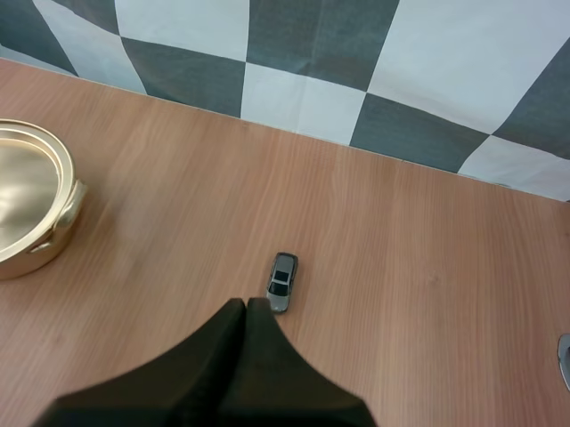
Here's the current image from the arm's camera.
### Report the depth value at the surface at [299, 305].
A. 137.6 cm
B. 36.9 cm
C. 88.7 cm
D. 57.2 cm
B

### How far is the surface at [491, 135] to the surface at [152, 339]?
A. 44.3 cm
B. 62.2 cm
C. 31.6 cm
A

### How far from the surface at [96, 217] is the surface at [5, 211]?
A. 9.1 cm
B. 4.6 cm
A

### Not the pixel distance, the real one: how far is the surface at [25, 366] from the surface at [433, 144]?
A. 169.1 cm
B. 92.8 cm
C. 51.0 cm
C

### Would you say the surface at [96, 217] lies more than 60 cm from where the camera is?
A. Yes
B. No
B

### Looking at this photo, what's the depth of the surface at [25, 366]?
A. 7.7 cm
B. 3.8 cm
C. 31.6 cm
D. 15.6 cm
C

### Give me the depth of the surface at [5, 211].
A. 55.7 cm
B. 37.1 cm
B

